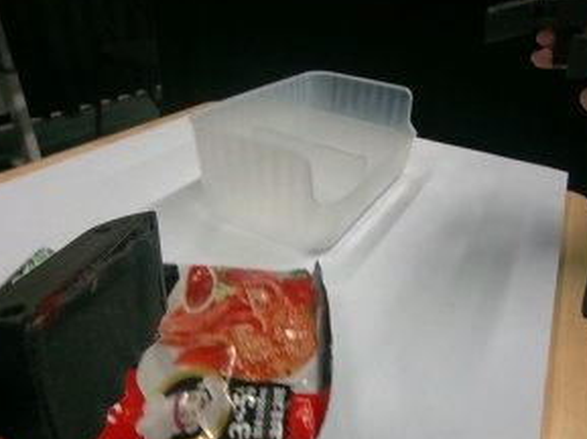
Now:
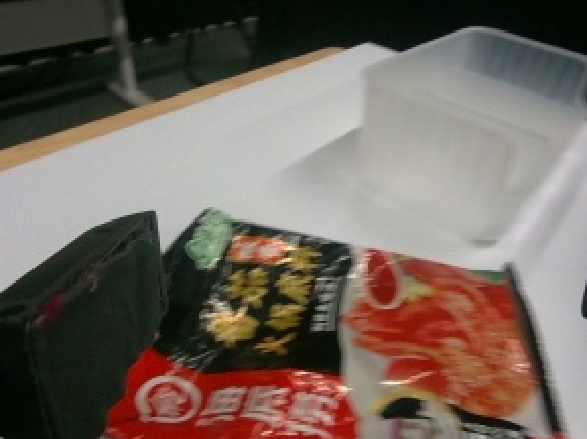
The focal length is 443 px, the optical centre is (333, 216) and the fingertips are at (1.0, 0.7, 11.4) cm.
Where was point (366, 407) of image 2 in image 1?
[153, 389]
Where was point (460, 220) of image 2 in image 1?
[289, 234]
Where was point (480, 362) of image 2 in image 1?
[265, 341]
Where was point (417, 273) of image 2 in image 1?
[228, 278]
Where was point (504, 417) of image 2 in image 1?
[276, 380]
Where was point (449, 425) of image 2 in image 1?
[220, 392]
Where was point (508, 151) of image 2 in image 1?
[308, 167]
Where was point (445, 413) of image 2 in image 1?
[219, 383]
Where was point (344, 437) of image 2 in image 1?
[130, 418]
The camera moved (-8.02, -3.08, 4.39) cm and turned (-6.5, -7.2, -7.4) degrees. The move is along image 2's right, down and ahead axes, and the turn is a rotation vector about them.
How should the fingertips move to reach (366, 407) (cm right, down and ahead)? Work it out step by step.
In image 1: (153, 389)
Lens distortion: small
Without the rotation = (153, 389) rotated by (6.5, 7.2, 7.4) degrees = (204, 308)
Disparity in x = 204 - 366 = -162 px
Pixels from centre = 204 - 333 = -129 px
Depth = (focal length * move right - pixels from centre * move ahead) / disparity = (443 * (-8.02) - (-129) * 4.39) / (-162) = (-3552.86 - (-566.31)) / (-162) = -2986.55 / (-162) = 18.4 cm
Right of the camera = (x - centre x) * depth / focal length = (366 - 333) * 18.4 / 443 = 1.4 cm
Down from the camera = (y - centre y) * depth / focal length = (407 - 216) * 18.4 / 443 = 7.9 cm
Offset = (right, down, depth) - fingertips = (1.4, 7.9, 18.4) - (1.0, 0.7, 11.4) = (0.4, 7.2, 7.0) cm
Between the fingers? no
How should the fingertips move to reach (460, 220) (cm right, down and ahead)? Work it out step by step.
In image 1: (289, 234)
Lens distortion: small
Without the rotation = (289, 234) rotated by (6.5, 7.2, 7.4) degrees = (346, 182)
Disparity in x = 346 - 460 = -114 px
Pixels from centre = 346 - 333 = 13 px
Depth = (focal length * move right - pixels from centre * move ahead) / disparity = (443 * (-8.02) - 13 * 4.39) / (-114) = (-3552.86 - 57.07) / (-114) = -3609.93 / (-114) = 31.7 cm
Right of the camera = (x - centre x) * depth / focal length = (460 - 333) * 31.7 / 443 = 9.1 cm
Down from the camera = (y - centre y) * depth / focal length = (220 - 216) * 31.7 / 443 = 0.3 cm
Offset = (right, down, depth) - fingertips = (9.1, 0.3, 31.7) - (1.0, 0.7, 11.4) = (8.1, -0.4, 20.3) cm
Between the fingers? no
